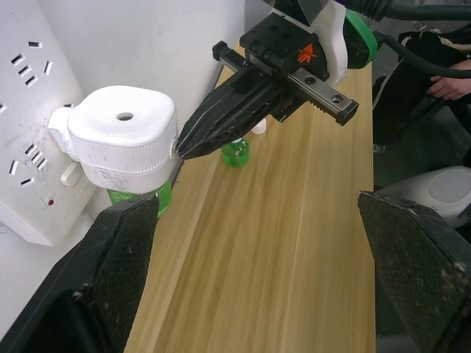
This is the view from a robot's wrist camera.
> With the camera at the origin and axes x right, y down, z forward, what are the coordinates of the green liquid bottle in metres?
(0.001, -0.034, 0.407)
